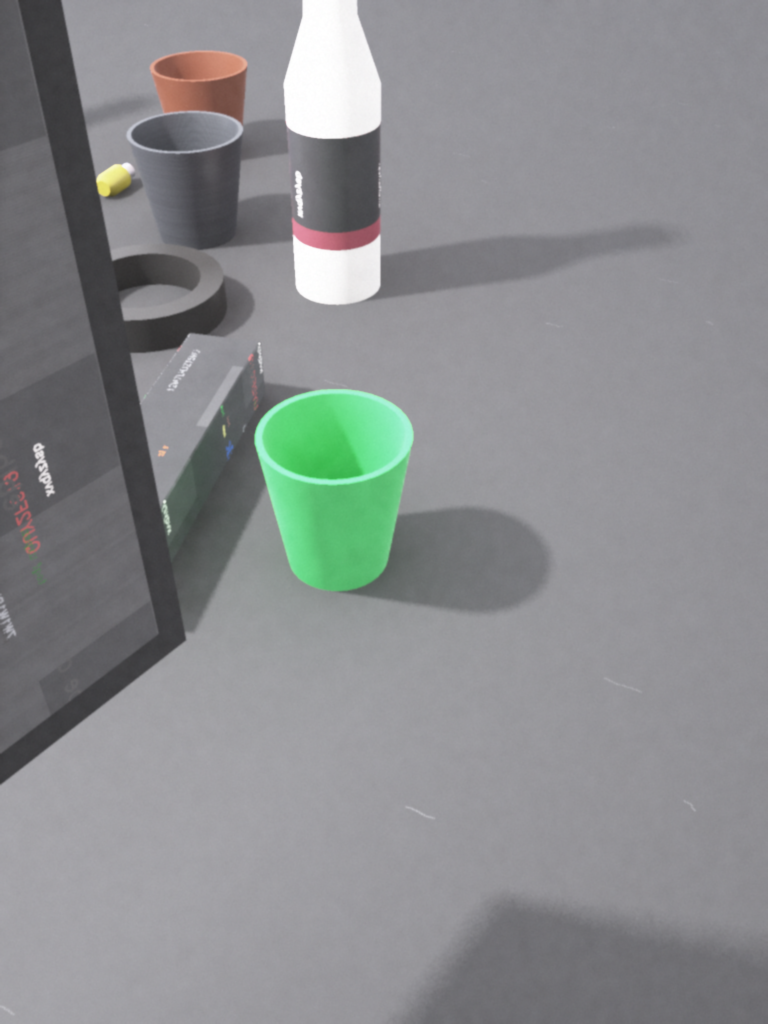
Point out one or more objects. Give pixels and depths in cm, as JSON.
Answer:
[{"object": "cup", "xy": [342, 512], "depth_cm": 42.6}]

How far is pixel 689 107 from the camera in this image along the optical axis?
38.45 inches

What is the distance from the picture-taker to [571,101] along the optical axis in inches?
38.91

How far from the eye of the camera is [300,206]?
641mm

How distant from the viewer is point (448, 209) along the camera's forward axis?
31.26 inches

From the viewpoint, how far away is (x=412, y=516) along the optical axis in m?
0.51

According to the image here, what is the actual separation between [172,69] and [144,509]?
2.401 ft

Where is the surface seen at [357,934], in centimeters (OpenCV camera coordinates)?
(-0.9, 14.9, 34.3)

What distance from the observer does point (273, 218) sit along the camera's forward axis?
0.78m

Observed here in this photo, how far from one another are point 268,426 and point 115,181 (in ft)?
1.49

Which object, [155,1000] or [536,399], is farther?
[536,399]

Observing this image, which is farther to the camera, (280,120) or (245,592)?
(280,120)

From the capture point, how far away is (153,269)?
689 millimetres

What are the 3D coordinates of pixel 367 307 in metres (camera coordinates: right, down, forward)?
(-0.011, -0.142, 0.674)

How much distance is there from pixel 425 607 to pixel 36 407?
0.915 ft

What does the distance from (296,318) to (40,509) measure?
0.46 meters

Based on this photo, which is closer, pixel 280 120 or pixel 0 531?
pixel 0 531

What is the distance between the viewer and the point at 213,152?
68.5 cm
